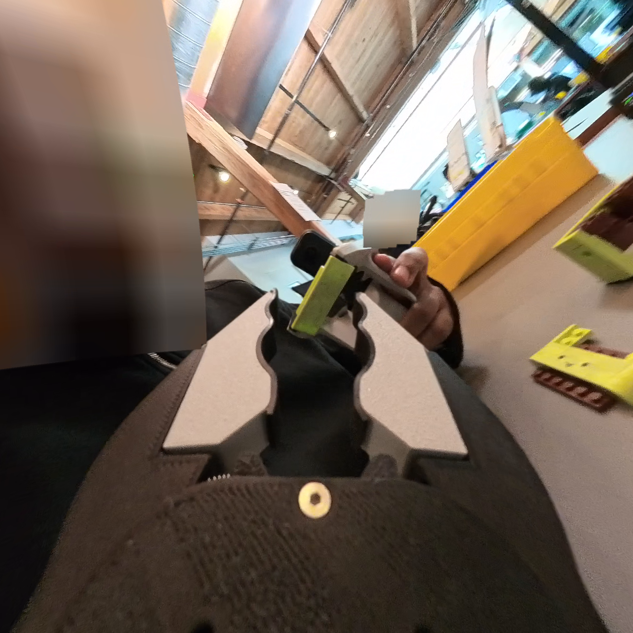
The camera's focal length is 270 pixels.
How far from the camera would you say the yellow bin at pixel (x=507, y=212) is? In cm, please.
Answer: about 40.5 centimetres
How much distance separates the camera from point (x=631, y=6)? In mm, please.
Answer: about 2797 millimetres
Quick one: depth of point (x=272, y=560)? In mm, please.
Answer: about 43 millimetres
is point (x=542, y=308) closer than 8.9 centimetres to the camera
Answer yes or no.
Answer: no
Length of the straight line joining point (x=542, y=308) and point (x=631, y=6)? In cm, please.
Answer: about 520.3 centimetres
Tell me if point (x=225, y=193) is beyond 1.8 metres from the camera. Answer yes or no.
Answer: yes
